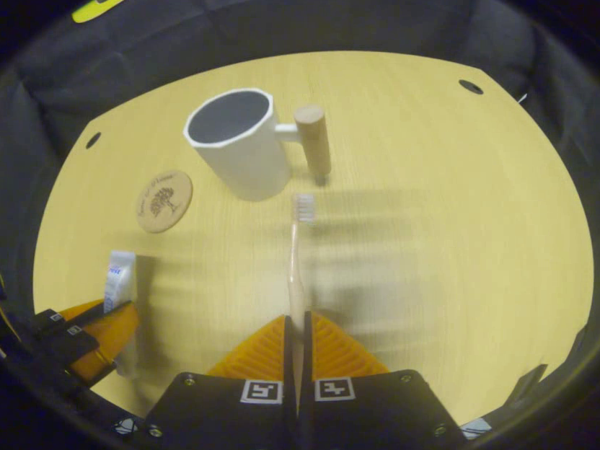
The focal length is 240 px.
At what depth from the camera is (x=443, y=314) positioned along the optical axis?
160mm

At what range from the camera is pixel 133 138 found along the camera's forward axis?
29.1 centimetres

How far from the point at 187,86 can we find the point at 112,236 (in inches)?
13.42

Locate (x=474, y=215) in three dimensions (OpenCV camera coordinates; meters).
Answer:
(0.174, -0.014, 0.190)

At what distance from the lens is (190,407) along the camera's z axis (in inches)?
1.94

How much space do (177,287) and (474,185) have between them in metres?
0.321

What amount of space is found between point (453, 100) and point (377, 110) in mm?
161

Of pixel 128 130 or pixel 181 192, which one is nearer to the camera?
pixel 181 192

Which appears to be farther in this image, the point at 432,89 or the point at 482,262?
the point at 432,89

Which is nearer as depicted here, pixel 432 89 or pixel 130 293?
pixel 130 293

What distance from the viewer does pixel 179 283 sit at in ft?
0.626

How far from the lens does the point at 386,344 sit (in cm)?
15.7

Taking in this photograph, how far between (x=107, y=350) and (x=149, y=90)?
0.747 meters

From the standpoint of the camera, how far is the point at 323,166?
0.179 meters

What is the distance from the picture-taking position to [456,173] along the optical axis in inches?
8.29

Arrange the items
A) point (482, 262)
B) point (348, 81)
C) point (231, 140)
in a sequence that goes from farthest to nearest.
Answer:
point (348, 81), point (482, 262), point (231, 140)

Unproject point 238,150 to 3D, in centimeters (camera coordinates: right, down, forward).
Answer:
(-3.9, -5.5, 14.3)

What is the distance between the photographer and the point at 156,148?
0.872 ft

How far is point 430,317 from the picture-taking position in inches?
6.31

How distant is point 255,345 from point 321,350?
0.034m

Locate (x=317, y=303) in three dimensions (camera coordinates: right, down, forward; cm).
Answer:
(1.4, 6.9, 17.6)

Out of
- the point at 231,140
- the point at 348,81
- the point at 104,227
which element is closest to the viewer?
the point at 231,140

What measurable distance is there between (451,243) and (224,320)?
0.212 m
